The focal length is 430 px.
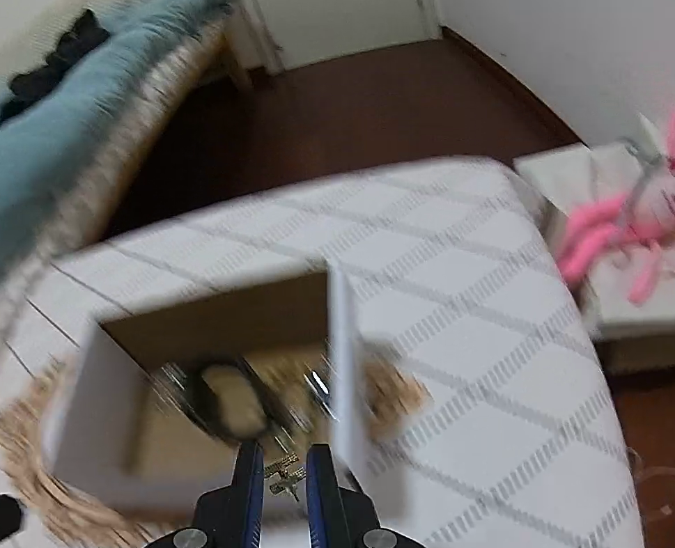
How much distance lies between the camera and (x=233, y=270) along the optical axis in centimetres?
37.1

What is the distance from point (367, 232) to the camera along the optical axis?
1.191 ft

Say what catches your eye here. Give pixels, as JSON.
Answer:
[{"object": "pink plush toy", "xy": [648, 208]}]

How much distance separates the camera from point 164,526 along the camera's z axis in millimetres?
219

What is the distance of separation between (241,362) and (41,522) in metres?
0.212

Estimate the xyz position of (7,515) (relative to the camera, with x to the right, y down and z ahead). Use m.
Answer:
(-0.138, 0.097, 0.119)

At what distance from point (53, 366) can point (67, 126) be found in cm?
49.8

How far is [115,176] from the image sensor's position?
74.4cm

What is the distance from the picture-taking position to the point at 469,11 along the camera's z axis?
152.6 centimetres

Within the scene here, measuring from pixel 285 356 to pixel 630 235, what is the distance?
63.1cm

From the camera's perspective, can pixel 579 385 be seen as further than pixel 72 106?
No

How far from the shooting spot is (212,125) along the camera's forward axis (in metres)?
1.810

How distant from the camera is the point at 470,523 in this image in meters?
0.190

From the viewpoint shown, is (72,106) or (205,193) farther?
(205,193)

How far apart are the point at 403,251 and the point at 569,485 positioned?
0.210 metres

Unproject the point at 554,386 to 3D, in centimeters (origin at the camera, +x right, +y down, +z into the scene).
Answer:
(13.4, 6.2, 23.1)

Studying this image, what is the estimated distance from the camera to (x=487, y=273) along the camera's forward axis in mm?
304

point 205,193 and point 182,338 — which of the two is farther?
point 205,193
